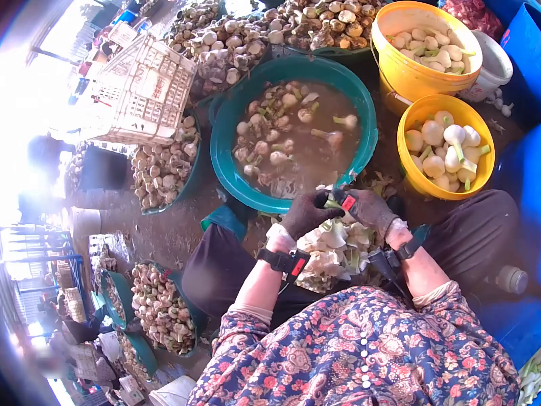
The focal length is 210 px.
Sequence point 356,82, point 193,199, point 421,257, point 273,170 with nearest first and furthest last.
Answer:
point 421,257
point 356,82
point 273,170
point 193,199

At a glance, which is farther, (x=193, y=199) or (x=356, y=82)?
(x=193, y=199)

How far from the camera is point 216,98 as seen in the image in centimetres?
68.0

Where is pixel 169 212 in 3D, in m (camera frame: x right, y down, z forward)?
(-0.574, 0.051, 1.078)

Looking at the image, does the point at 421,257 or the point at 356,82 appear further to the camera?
the point at 356,82

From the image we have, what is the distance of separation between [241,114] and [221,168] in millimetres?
224

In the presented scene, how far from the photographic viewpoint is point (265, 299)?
0.36 meters

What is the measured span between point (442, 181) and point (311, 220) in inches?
13.57

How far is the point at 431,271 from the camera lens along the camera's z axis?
263 millimetres

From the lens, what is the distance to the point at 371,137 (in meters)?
0.51

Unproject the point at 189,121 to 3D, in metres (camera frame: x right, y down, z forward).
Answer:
(-0.349, -0.335, 0.780)

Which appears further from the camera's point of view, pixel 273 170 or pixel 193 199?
pixel 193 199

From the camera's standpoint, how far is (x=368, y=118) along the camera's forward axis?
1.714 feet

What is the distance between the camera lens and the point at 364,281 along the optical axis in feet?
1.77

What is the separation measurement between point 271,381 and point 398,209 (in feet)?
2.02

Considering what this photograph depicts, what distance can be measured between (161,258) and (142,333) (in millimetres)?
1152

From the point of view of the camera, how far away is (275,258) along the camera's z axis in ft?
1.21

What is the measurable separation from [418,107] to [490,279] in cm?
61.3

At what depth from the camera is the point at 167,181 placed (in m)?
0.77

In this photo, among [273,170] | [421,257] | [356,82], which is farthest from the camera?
[273,170]

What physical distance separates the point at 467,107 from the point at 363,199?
411 mm

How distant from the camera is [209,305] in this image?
0.45 metres

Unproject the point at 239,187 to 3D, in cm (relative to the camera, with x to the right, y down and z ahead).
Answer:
(-10.5, -5.0, 69.1)
